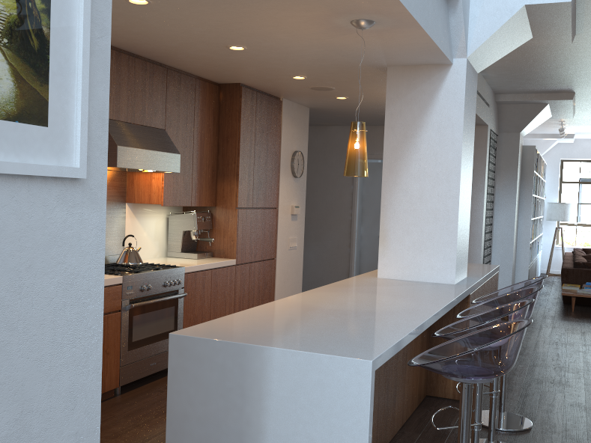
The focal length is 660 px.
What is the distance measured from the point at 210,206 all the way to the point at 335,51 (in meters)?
2.23

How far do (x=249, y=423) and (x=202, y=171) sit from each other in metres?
3.63

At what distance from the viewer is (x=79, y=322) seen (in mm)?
1317

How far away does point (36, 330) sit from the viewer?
1213 mm

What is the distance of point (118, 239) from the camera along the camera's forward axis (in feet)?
18.2

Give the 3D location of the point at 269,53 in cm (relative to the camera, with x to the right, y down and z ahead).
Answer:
(-19, -122, 485)

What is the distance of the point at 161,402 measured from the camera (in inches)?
181

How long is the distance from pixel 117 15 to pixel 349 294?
7.24 ft

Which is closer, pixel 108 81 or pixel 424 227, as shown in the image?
pixel 108 81

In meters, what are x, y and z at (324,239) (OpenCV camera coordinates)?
(0.42, 0.25, 9.53)

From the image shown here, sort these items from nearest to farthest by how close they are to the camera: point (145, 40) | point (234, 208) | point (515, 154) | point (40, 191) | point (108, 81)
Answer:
point (40, 191)
point (108, 81)
point (145, 40)
point (234, 208)
point (515, 154)

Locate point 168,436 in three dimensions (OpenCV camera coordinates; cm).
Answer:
(-54, 92, 285)

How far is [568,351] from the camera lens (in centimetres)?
678

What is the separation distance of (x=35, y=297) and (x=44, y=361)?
0.13m

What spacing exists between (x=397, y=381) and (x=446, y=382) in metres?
1.00

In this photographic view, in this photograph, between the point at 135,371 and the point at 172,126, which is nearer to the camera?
the point at 135,371

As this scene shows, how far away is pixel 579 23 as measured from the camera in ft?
18.0

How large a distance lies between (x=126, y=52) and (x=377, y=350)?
3326mm

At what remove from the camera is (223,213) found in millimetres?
6260

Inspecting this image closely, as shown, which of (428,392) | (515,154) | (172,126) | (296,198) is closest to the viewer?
(428,392)

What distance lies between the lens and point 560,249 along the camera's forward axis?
14.6 metres

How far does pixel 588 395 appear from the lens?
5.20 m

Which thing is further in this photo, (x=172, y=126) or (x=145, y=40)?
(x=172, y=126)
